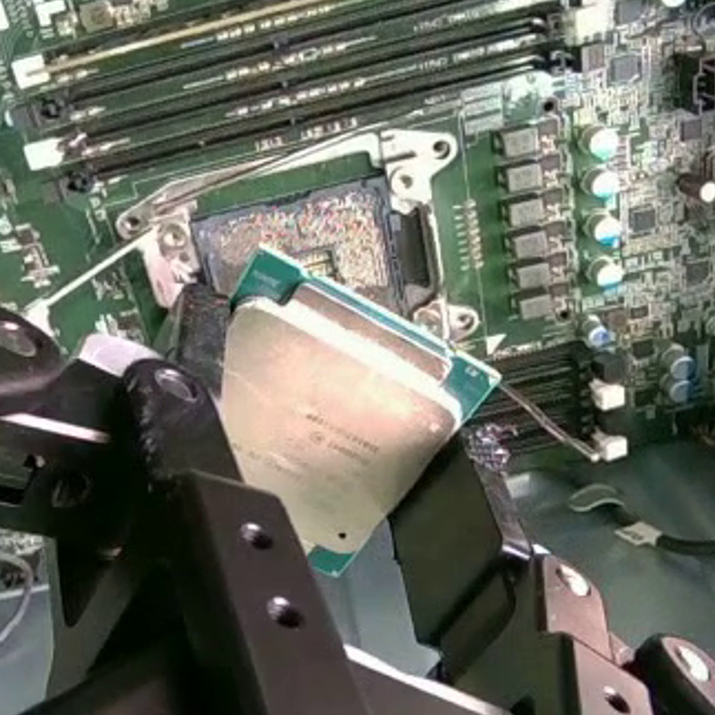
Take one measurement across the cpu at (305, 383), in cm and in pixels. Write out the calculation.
Real size ≈ 4.3 cm
Edges: (229, 318), (416, 477)
Size in pixels = √((416 - 229)² + (477 - 318)²) = 245 px
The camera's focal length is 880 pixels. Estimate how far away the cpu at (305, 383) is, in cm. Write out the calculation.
Distance = focal length · real size / size in pixels = 880 · 4.3 / 245 = 15.4 cm
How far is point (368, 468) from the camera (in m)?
0.152
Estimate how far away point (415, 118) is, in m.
0.251
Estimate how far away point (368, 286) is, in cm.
27.5
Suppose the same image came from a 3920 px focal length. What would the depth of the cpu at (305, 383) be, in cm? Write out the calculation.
Distance = focal length · real size / size in pixels = 3920 · 4.3 / 245 = 68.8 cm
